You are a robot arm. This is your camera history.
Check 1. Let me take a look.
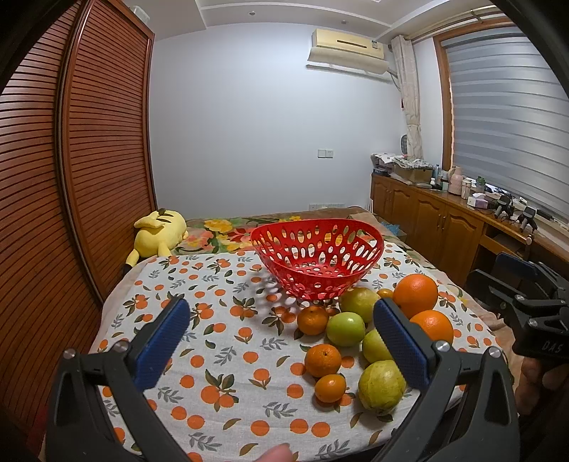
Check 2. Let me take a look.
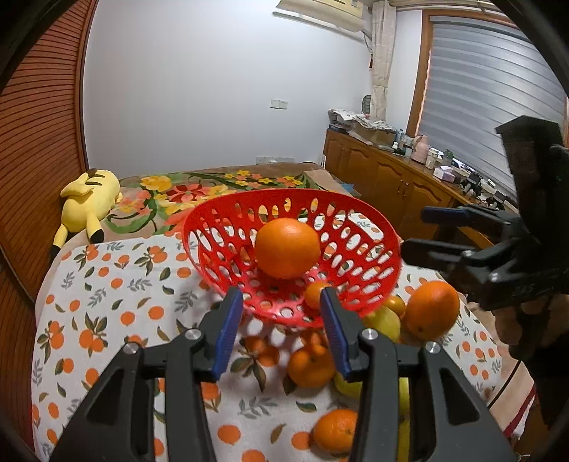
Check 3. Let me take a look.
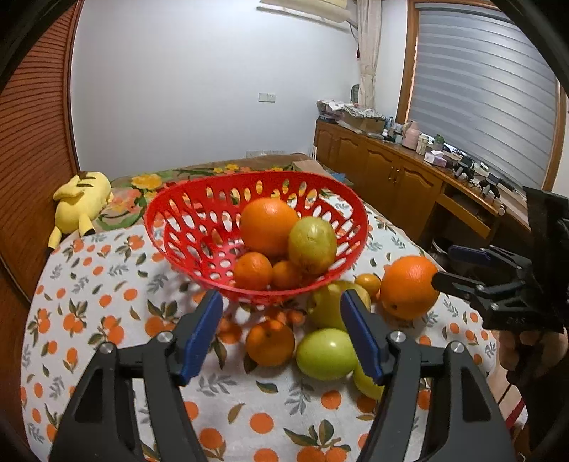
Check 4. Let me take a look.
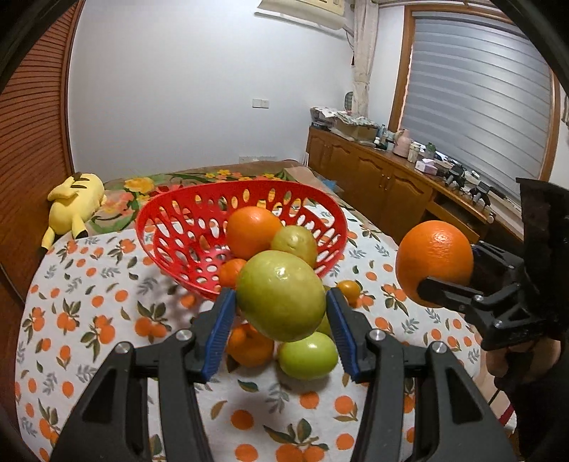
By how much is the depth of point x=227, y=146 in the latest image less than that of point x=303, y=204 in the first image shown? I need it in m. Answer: 0.409 metres
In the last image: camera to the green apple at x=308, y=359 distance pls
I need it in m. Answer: around 0.169 metres
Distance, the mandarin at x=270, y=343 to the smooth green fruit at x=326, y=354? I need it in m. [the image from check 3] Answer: around 0.049 metres
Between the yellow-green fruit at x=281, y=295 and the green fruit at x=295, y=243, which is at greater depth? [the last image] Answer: the green fruit
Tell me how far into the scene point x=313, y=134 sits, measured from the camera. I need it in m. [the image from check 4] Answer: around 2.158 metres
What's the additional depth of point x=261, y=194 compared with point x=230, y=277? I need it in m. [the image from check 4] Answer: around 0.109 metres
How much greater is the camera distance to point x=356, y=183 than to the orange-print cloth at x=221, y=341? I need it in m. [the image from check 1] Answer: around 2.100 metres
